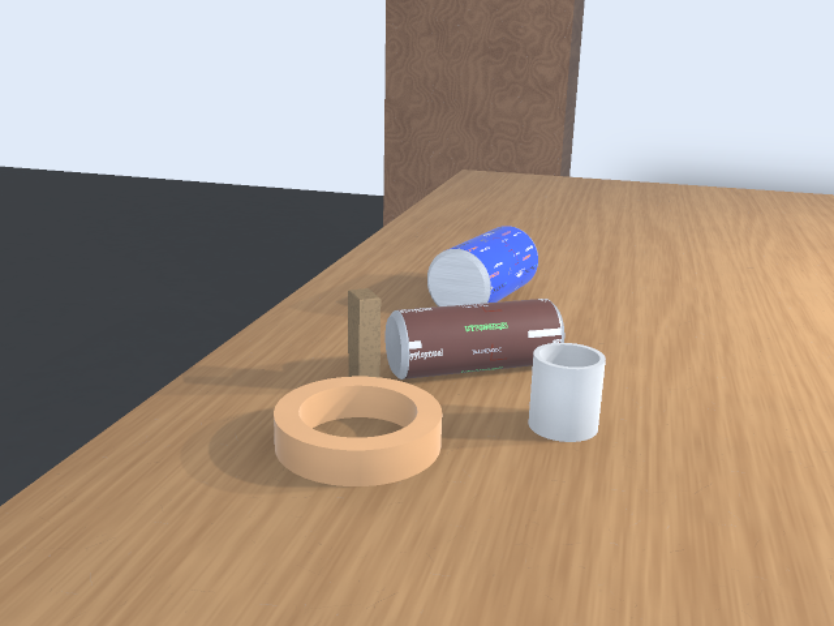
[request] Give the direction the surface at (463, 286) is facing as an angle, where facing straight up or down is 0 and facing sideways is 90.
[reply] Around 90°
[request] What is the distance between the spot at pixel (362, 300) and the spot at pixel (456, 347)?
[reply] Around 8.2 cm
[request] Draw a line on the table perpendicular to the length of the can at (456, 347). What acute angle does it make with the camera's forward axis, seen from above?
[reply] Around 18°
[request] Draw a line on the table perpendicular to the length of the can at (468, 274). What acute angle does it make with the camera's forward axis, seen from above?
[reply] Around 60°
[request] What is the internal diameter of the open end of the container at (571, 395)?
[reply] Around 4.0 cm
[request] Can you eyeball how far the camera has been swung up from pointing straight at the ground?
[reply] Around 71°
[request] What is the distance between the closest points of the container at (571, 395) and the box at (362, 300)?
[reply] Around 11.5 cm
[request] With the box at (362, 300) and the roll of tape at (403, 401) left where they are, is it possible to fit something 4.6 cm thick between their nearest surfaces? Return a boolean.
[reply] False
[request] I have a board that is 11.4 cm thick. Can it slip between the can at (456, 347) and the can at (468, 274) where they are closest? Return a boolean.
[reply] False
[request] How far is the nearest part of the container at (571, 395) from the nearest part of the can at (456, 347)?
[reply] Around 5.9 cm
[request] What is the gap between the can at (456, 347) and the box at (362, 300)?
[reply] Around 1.6 cm
